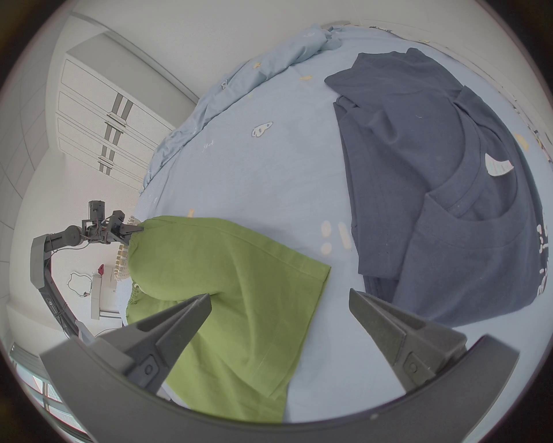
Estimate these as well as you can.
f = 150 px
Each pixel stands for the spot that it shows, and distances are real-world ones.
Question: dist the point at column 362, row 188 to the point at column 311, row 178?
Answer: roughly 6.2 cm

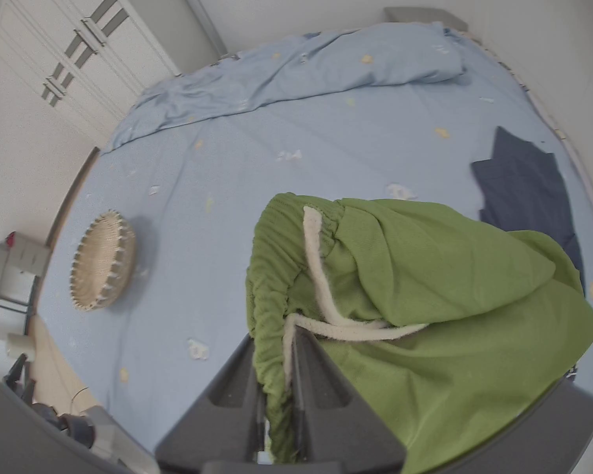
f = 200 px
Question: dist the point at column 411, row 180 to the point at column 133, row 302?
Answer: roughly 61.6 cm

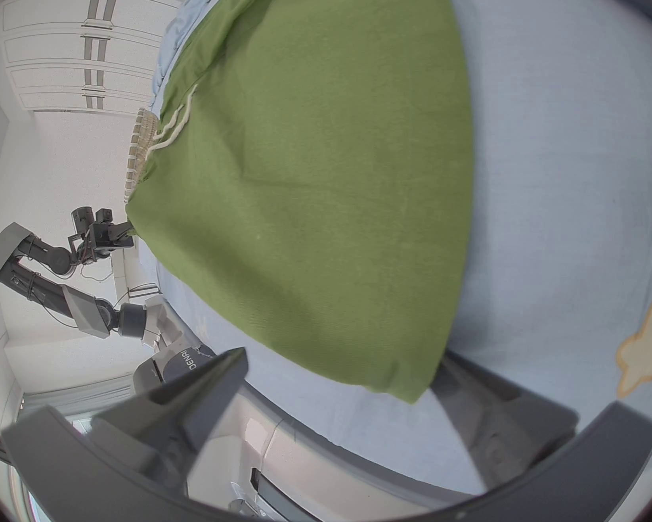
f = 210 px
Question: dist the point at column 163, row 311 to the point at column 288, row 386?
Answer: roughly 42.8 cm

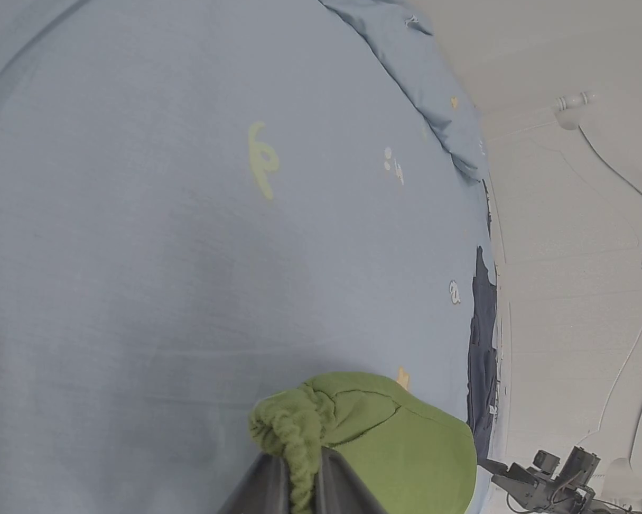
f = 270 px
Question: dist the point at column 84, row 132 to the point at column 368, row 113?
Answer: roughly 27.8 cm

